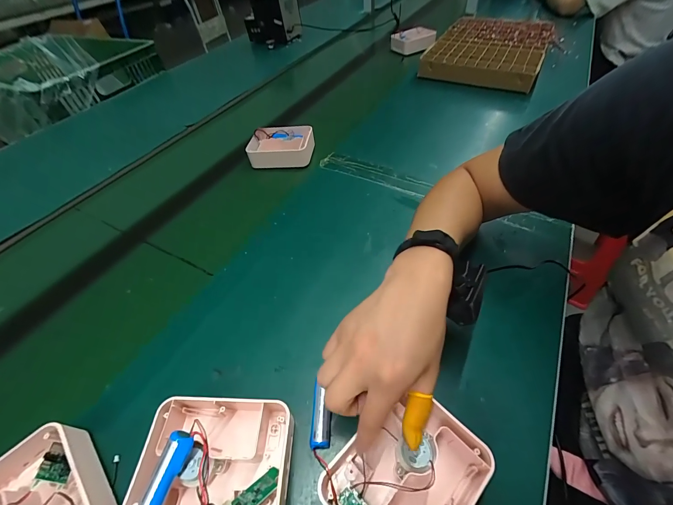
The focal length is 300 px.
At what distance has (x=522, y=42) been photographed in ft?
2.69

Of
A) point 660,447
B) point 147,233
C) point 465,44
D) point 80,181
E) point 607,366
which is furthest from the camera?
point 465,44

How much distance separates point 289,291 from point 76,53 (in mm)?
1555

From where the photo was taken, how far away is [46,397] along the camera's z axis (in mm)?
367

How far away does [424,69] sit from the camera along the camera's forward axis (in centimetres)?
77.4

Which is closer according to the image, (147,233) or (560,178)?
(560,178)

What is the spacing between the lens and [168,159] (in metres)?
0.78

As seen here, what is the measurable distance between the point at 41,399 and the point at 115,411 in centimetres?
11.9

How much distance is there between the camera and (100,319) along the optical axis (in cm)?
42.2

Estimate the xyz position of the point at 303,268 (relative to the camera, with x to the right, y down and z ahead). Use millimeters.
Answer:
(-49, 23, 445)

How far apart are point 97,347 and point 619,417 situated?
600 mm

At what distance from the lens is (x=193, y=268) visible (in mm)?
465

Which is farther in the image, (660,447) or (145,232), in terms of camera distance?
(145,232)

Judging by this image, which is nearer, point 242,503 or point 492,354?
point 242,503

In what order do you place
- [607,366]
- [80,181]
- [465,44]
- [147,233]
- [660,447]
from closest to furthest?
[660,447]
[607,366]
[147,233]
[80,181]
[465,44]

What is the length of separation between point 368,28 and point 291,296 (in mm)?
1308

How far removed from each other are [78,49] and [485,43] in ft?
5.04

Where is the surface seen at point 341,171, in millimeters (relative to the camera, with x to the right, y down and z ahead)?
(10, -153, 573)

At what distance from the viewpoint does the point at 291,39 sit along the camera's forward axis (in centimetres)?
114.5

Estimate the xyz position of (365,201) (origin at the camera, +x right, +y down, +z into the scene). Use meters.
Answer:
(0.050, -0.089, 0.527)

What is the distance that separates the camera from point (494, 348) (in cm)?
37.8

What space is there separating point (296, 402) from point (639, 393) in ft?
1.06

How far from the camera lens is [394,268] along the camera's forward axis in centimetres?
28.4
